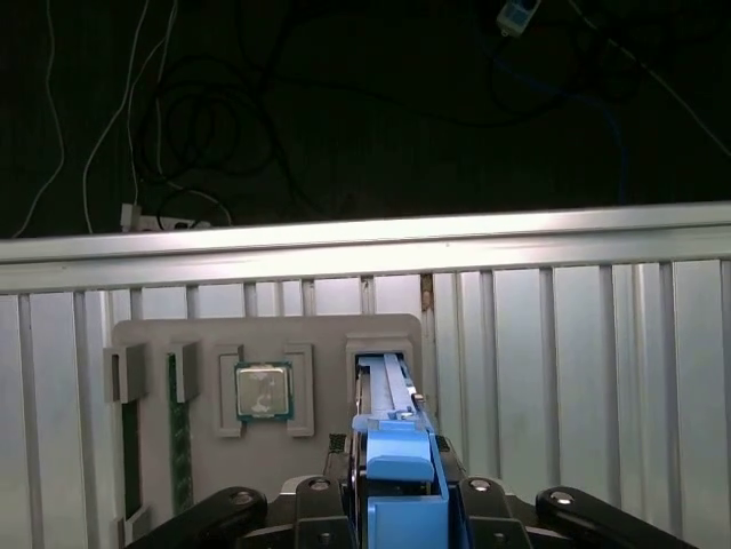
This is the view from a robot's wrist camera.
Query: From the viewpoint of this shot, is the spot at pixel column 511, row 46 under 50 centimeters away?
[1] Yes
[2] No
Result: [2]
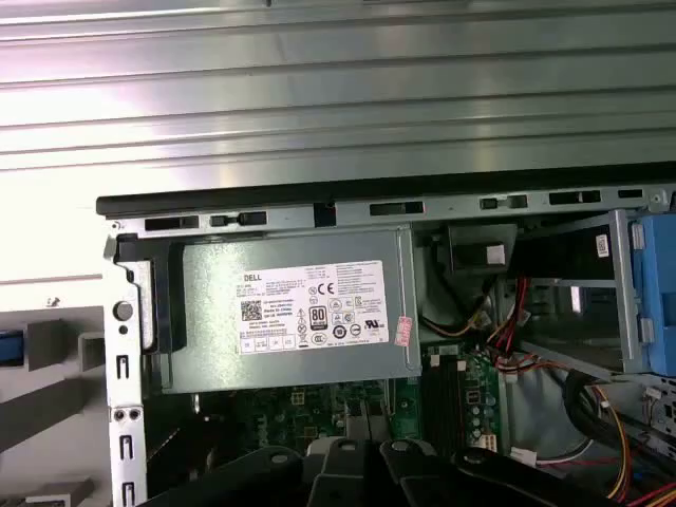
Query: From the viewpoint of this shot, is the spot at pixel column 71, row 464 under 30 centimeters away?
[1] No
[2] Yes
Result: [1]
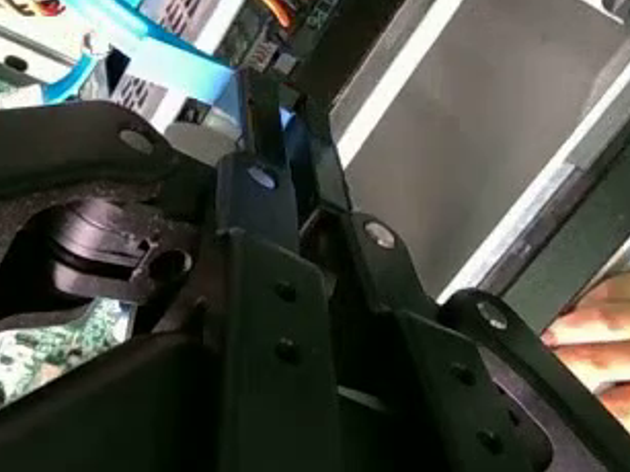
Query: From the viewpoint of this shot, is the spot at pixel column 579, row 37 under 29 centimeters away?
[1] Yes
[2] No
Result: [1]
